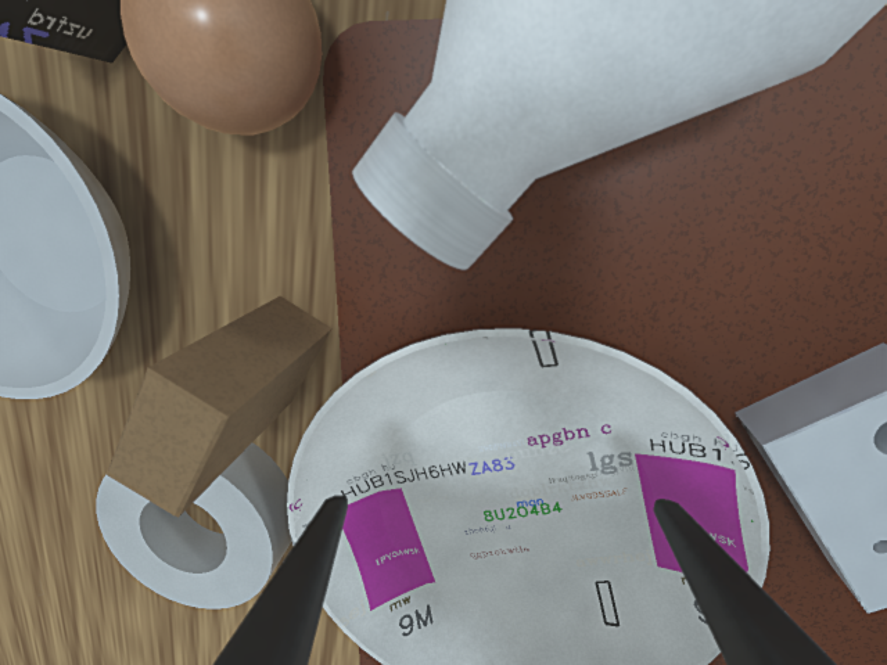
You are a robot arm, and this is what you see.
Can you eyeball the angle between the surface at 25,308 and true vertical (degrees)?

41

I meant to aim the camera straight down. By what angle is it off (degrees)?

21

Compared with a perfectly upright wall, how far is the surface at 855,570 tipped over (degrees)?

90

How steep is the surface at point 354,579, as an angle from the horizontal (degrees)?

34

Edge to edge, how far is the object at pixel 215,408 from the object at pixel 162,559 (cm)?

2

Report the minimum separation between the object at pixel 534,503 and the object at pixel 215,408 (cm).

1

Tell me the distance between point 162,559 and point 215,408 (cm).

11

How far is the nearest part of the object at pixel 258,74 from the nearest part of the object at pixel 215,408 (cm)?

4

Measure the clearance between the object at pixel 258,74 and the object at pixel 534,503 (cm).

6

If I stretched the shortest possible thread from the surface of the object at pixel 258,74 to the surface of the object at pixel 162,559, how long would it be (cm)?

10

